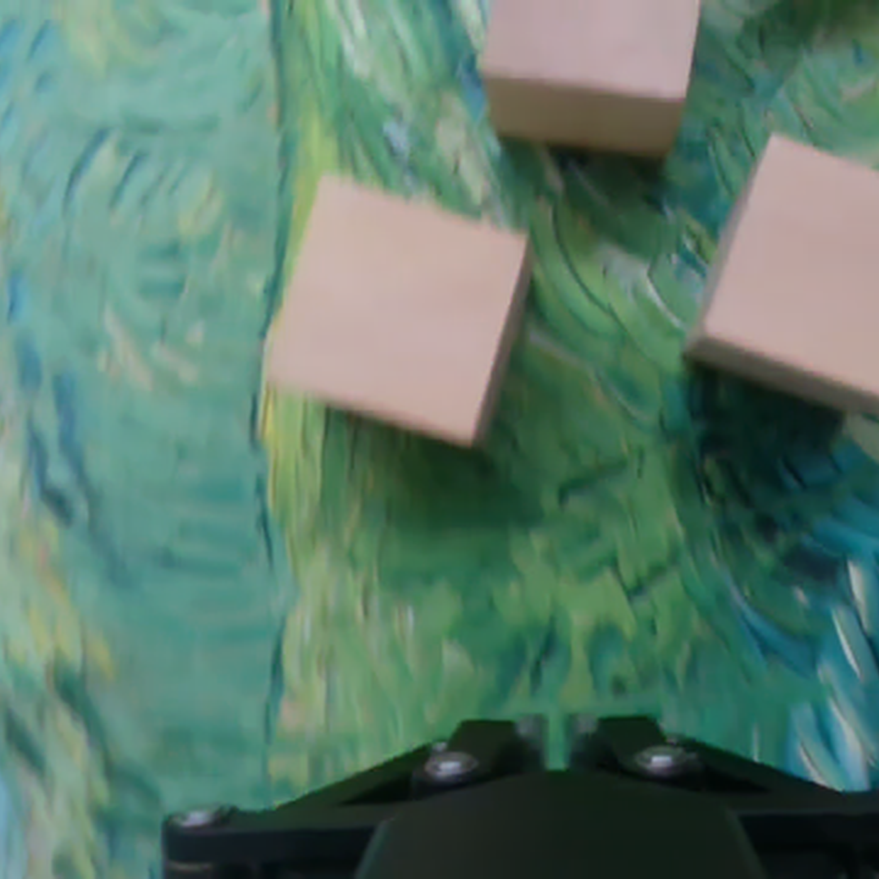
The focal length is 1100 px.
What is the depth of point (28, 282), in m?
0.361
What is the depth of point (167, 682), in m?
0.358
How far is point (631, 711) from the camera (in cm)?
35.9
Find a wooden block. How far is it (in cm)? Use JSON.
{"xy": [391, 338], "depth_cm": 30.4}
